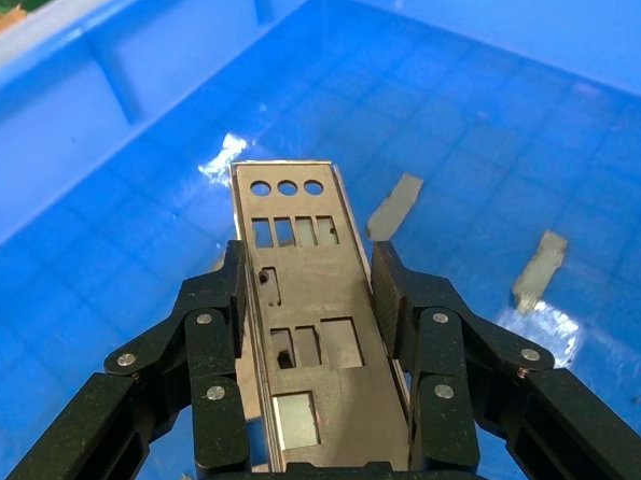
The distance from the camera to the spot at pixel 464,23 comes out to 29.5cm.
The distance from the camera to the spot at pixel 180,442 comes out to 17.1cm.
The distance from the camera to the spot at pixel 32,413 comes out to 17.4cm.
